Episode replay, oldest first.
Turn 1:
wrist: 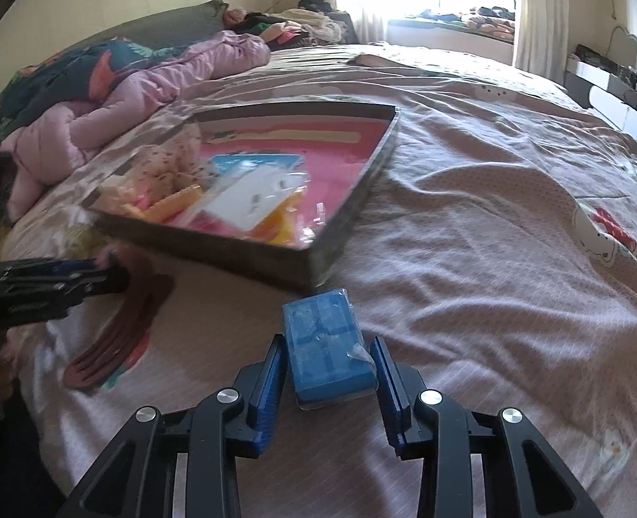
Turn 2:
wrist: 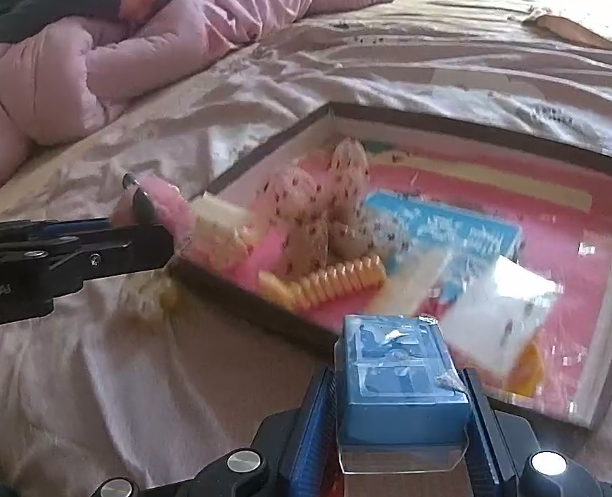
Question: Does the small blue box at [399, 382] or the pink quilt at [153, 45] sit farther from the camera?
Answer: That would be the pink quilt.

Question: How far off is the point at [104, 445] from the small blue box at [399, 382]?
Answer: That's roughly 0.194 metres.

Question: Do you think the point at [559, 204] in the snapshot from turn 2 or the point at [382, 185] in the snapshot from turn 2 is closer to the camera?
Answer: The point at [559, 204] in the snapshot from turn 2, by the look of it.

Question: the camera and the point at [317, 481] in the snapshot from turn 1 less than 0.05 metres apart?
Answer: no

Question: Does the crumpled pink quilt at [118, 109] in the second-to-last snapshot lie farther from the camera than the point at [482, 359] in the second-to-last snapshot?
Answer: yes

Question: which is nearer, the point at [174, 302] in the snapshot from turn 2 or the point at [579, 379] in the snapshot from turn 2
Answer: The point at [579, 379] in the snapshot from turn 2 is nearer the lens.

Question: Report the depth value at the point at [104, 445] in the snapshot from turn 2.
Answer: That's 0.207 metres.

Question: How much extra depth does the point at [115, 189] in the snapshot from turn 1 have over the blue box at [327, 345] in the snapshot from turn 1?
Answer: Roughly 0.126 metres.

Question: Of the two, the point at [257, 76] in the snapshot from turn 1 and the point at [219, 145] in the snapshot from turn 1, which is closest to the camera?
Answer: The point at [219, 145] in the snapshot from turn 1 is in front.

